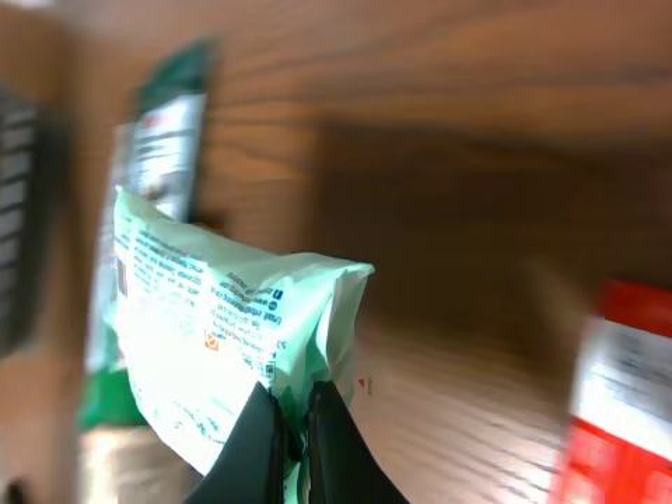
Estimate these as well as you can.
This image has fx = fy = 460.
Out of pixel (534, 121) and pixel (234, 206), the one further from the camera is pixel (234, 206).
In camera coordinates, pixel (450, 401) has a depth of fifteen centimetres.
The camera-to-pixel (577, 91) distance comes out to thirteen centimetres.
